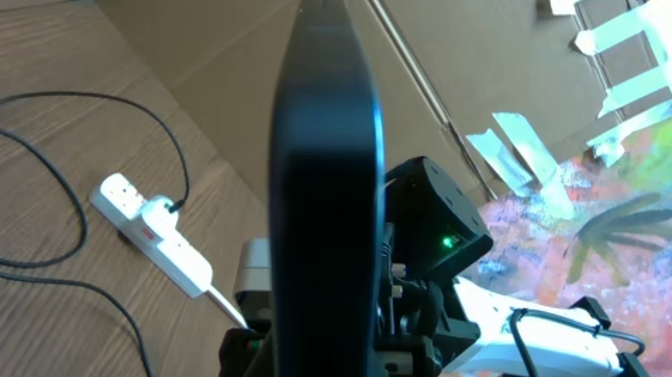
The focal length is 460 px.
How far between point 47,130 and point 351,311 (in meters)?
0.65

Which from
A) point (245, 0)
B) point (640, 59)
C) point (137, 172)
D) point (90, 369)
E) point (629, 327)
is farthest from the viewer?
point (629, 327)

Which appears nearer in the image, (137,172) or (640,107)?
(137,172)

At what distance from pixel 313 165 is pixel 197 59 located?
3.061 ft

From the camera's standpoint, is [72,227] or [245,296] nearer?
[245,296]

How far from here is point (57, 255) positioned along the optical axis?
49.2 centimetres

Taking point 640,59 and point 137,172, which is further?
point 640,59

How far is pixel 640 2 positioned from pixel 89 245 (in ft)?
3.34

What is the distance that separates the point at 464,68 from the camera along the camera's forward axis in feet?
3.00

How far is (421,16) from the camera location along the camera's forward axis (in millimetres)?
870

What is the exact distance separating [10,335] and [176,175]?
0.41 metres

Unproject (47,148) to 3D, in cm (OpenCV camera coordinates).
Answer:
(-36.2, -5.0, 55.9)

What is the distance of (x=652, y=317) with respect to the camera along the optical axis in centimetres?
121.8

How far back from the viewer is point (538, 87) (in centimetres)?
93.7

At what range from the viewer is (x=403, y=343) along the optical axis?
0.720 ft

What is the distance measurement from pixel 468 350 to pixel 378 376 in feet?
0.90

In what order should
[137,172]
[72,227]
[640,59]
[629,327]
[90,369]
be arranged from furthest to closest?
[629,327] → [640,59] → [137,172] → [72,227] → [90,369]

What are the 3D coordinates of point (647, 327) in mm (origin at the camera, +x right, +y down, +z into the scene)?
(826, 368, 1233)

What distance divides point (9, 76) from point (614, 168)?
1135 millimetres

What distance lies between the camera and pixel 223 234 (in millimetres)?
820

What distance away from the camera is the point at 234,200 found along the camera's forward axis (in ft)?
3.04

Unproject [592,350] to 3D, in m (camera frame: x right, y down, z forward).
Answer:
(0.217, 0.138, 0.392)

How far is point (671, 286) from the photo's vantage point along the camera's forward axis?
1172 mm
